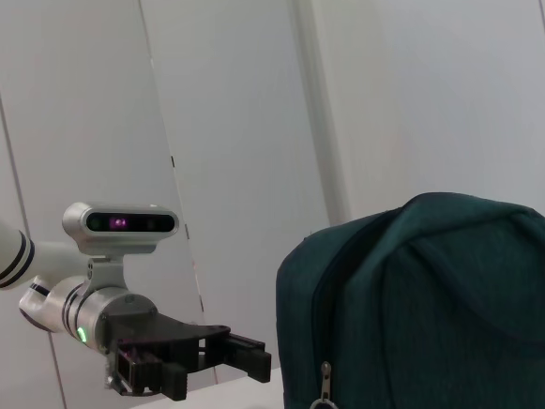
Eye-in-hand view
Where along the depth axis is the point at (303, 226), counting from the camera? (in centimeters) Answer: 145 cm
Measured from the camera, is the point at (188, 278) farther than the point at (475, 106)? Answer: yes
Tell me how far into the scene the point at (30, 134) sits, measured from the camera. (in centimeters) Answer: 141 cm
